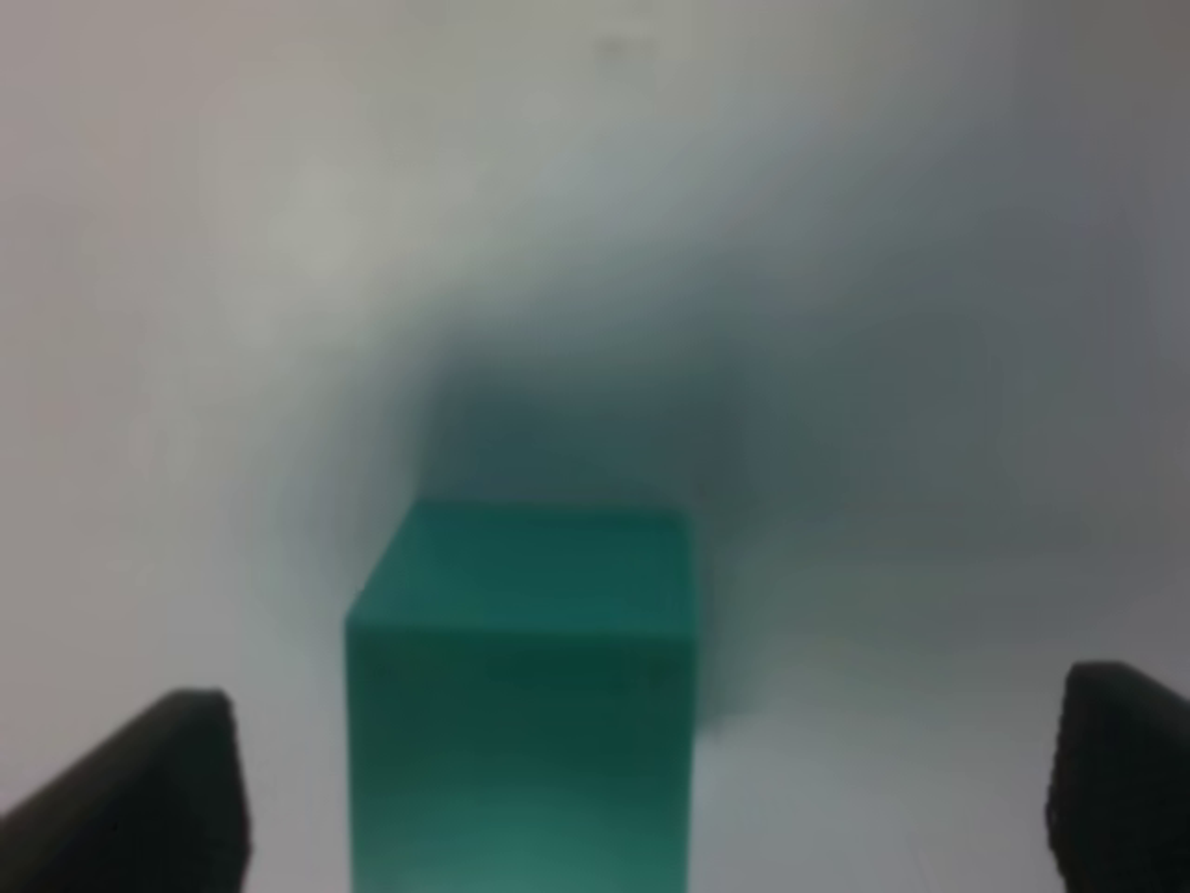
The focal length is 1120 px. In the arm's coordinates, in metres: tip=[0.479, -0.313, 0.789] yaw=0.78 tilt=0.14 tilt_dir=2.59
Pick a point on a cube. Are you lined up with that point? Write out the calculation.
Cube: pixel (523, 698)
Spot straight below the gripper: (634, 690)
Offset right in the image ≈ -0.012 m
Offset up in the image ≈ -0.001 m
Image right, in the arm's axes = (cos(yaw), sin(yaw)) = (cos(0.78), sin(0.78)) = (0.711, 0.703)
Image up, in the arm's axes = (-sin(yaw), cos(yaw)) = (-0.703, 0.711)
Move = offset right · image right + offset up · image up = -0.012 · (0.711, 0.703) + (-0.001) · (-0.703, 0.711) = (-0.008, -0.009) m
Goal = tip + move = (0.479, -0.313) + (-0.008, -0.009) = (0.471, -0.322) m
Distance to move = √((-0.008)² + (-0.009)²) = 0.012 m
Lined up (within 0.02 m)? 0.012 < 0.02, so yes
